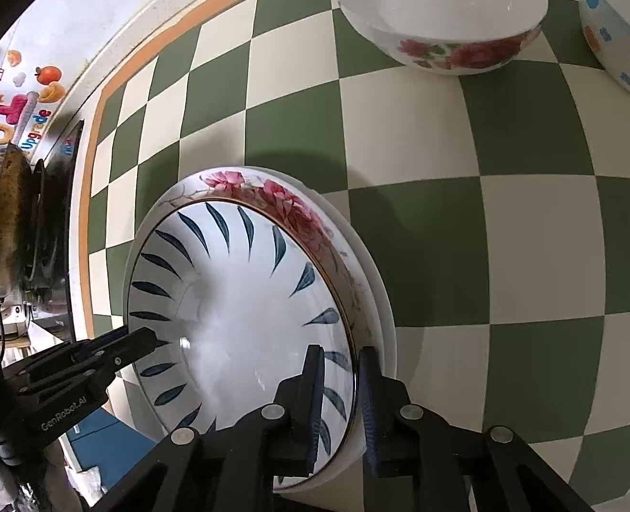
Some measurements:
* **depth reading for point 401,129:** 155 mm.
* **point 331,501 distance from viewpoint:** 170 mm.
* **point 226,343 observed depth:** 161 mm.
* **depth of point 506,272:** 131 mm.
* **point 331,501 to point 401,129 dist:** 266 mm.
